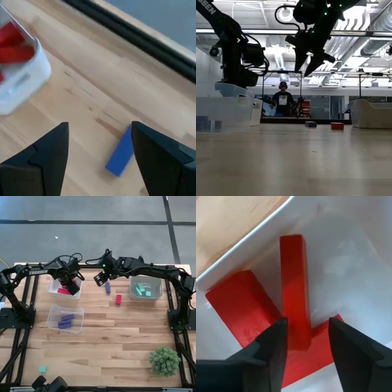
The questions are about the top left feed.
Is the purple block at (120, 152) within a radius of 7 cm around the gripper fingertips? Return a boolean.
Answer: False
